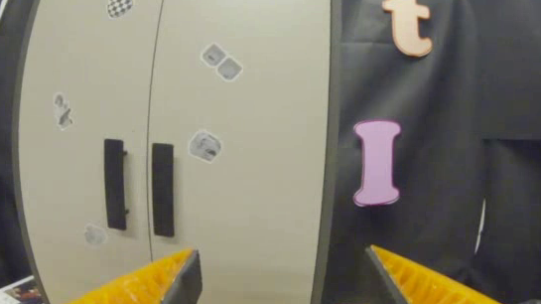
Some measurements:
(1) The spot at pixel (x=237, y=127) — depth?
a: 433 mm
b: 243 mm
c: 771 mm
d: 1374 mm
Solution: a
(2) The spot at pixel (x=27, y=208) — depth?
a: 440 mm
b: 297 mm
Solution: a
(3) The spot at pixel (x=237, y=230) — depth?
a: 771 mm
b: 153 mm
c: 449 mm
d: 262 mm
Solution: c
(4) The spot at pixel (x=251, y=134) — depth?
a: 201 mm
b: 434 mm
Solution: b
(5) The spot at pixel (x=133, y=130) — depth?
a: 304 mm
b: 431 mm
Solution: b
(6) The spot at pixel (x=333, y=13) — depth?
a: 182 mm
b: 420 mm
c: 276 mm
Solution: b
(7) Let me check the distance from the spot at pixel (x=237, y=127) to the spot at pixel (x=465, y=211).
a: 500 mm
b: 1038 mm
Solution: b
